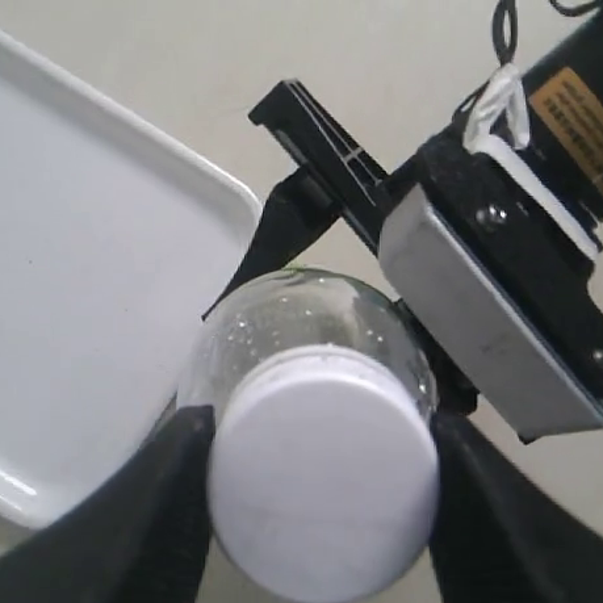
**Give the pixel coordinates of the white bottle cap. Format: JSON**
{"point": [325, 486]}

**Where in the image can you see the tray? Format: JSON**
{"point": [34, 264]}

